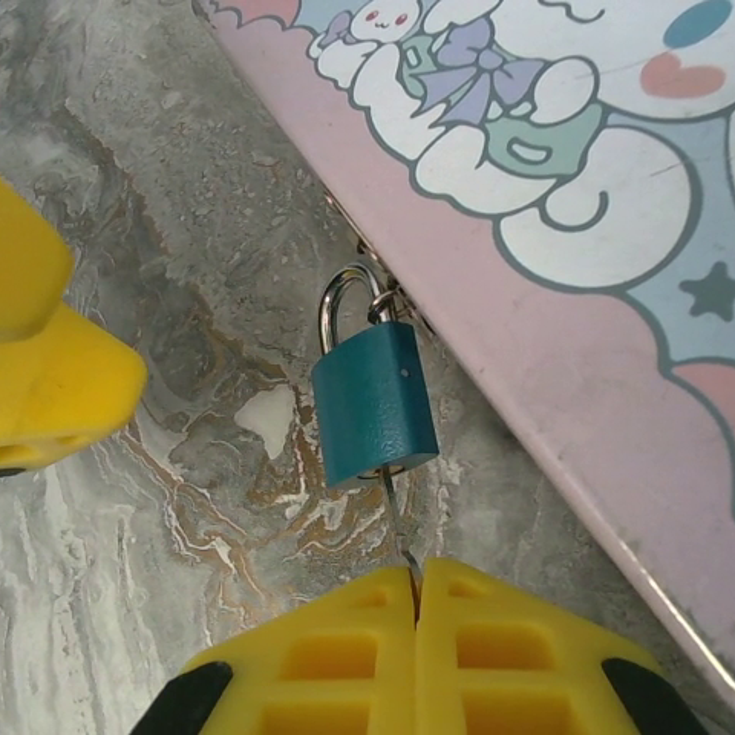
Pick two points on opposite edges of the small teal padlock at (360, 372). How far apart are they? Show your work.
Actual size ~ 2.2 cm
Edge pixels: (312, 382), (419, 362)
Size in the image = sqrt((419 - 312)**2 + (382 - 362)**2) = 109 px
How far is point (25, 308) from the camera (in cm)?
7.8
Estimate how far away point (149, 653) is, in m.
0.150
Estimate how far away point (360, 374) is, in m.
0.112
